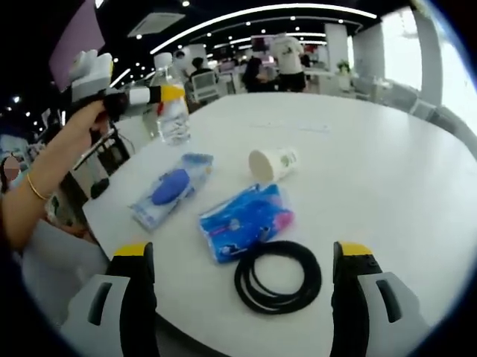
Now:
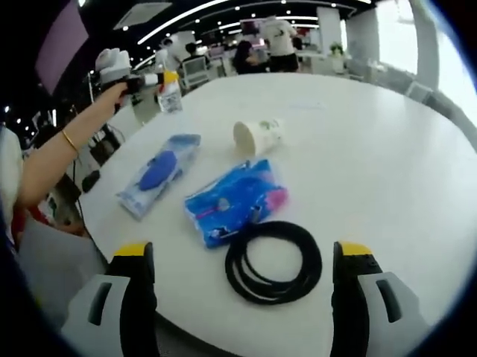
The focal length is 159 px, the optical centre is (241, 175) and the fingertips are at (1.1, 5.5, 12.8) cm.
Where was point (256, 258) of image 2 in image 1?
[263, 273]
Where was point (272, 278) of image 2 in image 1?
[276, 291]
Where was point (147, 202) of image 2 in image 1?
[159, 217]
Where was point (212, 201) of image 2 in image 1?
[225, 220]
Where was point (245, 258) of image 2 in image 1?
[253, 273]
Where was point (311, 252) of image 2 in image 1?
[312, 269]
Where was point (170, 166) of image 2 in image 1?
[182, 184]
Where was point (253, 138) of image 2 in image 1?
[273, 170]
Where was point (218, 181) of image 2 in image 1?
[230, 202]
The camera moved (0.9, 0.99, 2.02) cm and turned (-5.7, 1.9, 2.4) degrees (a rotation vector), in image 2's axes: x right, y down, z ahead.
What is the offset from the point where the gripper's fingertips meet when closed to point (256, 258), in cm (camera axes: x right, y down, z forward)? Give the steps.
Same point in image 1: (263, 273)
Lens distortion: too large to triangulate
Depth: about 16.5 cm
Right of the camera: about 1.8 cm
Down from the camera: about 9.6 cm
Offset = (right, down, depth) - fingertips = (1.8, 9.6, 16.5) - (1.1, 5.5, 12.8) = (0.7, 4.1, 3.7) cm
Is that point where the fingertips would close? no
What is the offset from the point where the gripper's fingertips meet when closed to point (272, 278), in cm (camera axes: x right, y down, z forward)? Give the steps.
Same point in image 1: (276, 291)
Lens distortion: too large to triangulate
Depth: about 14.4 cm
Right of the camera: about 3.4 cm
Down from the camera: about 11.3 cm
Offset = (right, down, depth) - fingertips = (3.4, 11.3, 14.4) - (1.1, 5.5, 12.8) = (2.3, 5.8, 1.6) cm
Is that point where the fingertips would close? no
